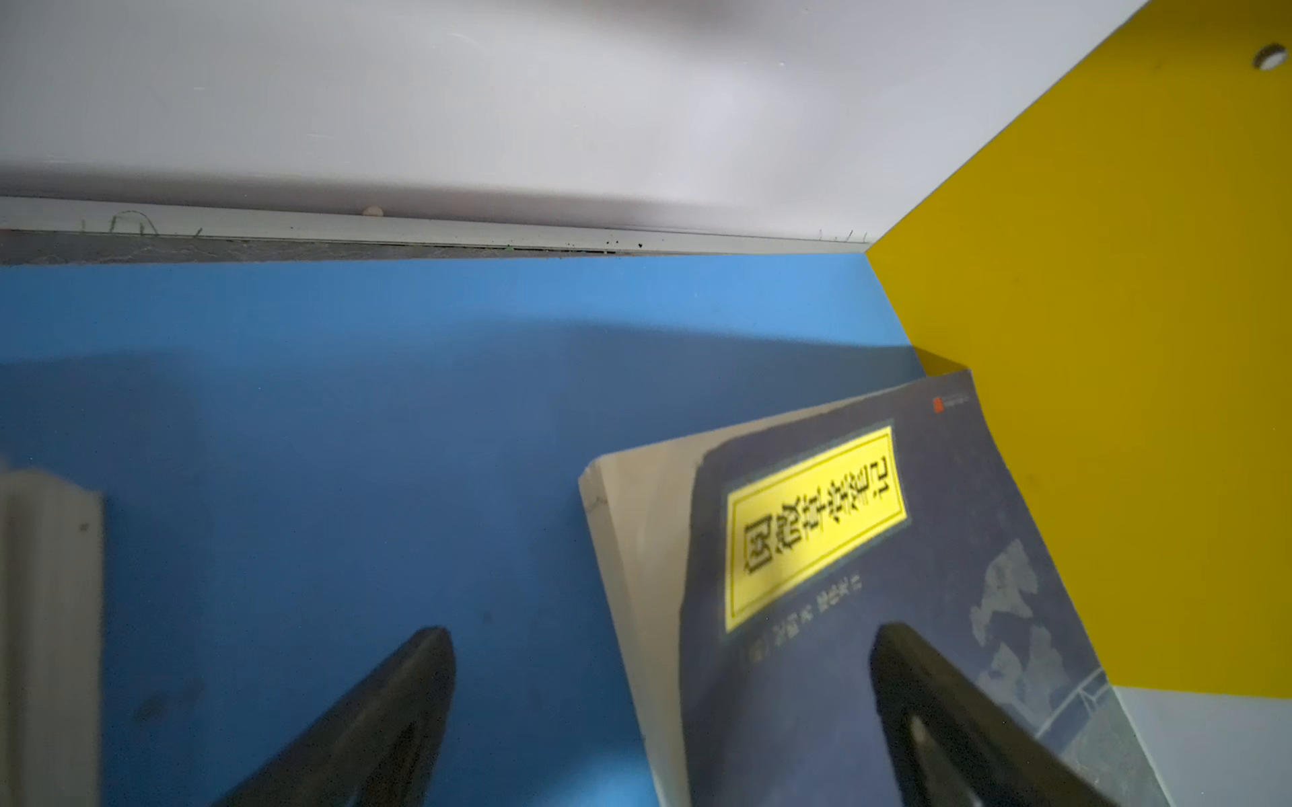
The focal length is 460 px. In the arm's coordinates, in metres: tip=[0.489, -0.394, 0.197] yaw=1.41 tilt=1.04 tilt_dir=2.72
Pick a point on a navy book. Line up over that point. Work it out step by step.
Navy book: pixel (873, 594)
Where the gripper would land: (645, 659)
Error right in the picture ≈ 0.075 m
Error up in the picture ≈ 0.016 m
Picture right, in the arm's axes = (cos(yaw), sin(yaw)) = (cos(1.41), sin(1.41)) = (0.160, 0.987)
Picture up, in the arm's axes = (-sin(yaw), cos(yaw)) = (-0.987, 0.160)
Move = error right × picture right + error up × picture up = 0.075 × (0.160, 0.987) + 0.016 × (-0.987, 0.160) = (-0.004, 0.077) m
Goal = tip + move = (0.489, -0.394) + (-0.004, 0.077) = (0.485, -0.317) m
Length of the move = √((-0.004)² + 0.077²) = 0.077 m
Lined up already (within 0.02 m)? 0.077 ≥ 0.02, so no
